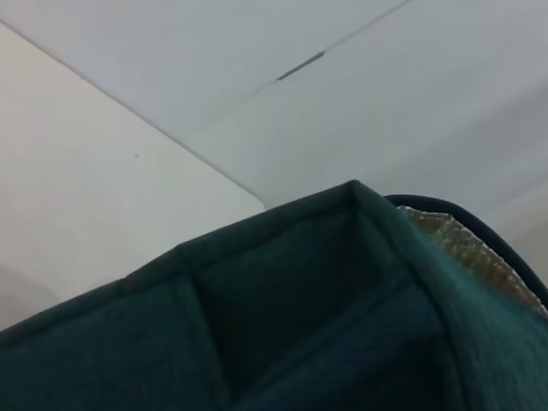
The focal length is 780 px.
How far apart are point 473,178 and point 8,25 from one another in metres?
0.77

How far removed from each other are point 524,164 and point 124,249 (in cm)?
80.6

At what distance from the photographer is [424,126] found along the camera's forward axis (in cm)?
85.4

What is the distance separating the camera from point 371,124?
790mm

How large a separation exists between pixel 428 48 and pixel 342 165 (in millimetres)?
197

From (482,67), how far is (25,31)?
470 millimetres

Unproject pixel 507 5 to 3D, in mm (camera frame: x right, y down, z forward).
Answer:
(201, -173, 685)

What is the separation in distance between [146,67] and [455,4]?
26.5 cm

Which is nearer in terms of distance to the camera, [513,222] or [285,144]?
[285,144]

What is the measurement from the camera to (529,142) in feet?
3.46

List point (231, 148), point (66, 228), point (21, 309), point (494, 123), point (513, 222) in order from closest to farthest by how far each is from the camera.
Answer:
1. point (21, 309)
2. point (66, 228)
3. point (231, 148)
4. point (494, 123)
5. point (513, 222)

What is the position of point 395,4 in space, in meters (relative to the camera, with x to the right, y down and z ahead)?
(0.093, -0.155, 0.608)

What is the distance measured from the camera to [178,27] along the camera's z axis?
523mm

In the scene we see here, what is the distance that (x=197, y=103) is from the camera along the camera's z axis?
61.8 centimetres

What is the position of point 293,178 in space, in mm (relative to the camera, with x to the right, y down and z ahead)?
(20, -29, 829)

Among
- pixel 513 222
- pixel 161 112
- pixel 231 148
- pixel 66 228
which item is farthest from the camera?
pixel 513 222

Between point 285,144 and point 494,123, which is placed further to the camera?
point 494,123

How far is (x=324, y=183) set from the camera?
2.889ft

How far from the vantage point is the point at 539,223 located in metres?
1.58

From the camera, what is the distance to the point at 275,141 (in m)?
0.73

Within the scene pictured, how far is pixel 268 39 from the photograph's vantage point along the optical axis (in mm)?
578

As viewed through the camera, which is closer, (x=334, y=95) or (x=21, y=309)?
(x=21, y=309)

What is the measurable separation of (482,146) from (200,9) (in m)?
0.57
